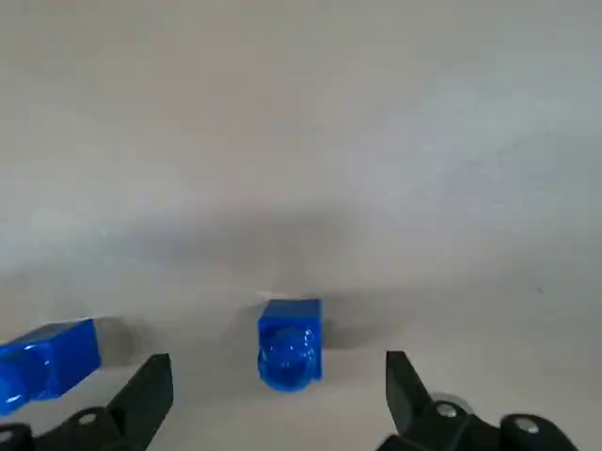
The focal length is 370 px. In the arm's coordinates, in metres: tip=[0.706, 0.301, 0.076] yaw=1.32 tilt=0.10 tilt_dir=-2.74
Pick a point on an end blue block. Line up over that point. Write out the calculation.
End blue block: at (290, 341)
Where the gripper would land: (287, 337)
Error right in the picture: about 0.001 m
Error up in the picture: about -0.002 m
Picture right, in the arm's axes = (cos(yaw), sin(yaw)) = (cos(1.32), sin(1.32)) = (0.248, 0.969)
Picture up, in the arm's axes = (-sin(yaw), cos(yaw)) = (-0.969, 0.248)
Move = error right * picture right + error up * picture up = 0.001 * (0.248, 0.969) + (-0.002) * (-0.969, 0.248) = (0.002, 0.000) m
Target = tip + move = (0.706, 0.301) + (0.002, 0.000) = (0.708, 0.301) m
Distance to move = sqrt(0.002^2 + 0.000^2) = 0.002 m
Lined up to begin with (within 0.02 m)? 0.002 < 0.02, so yes
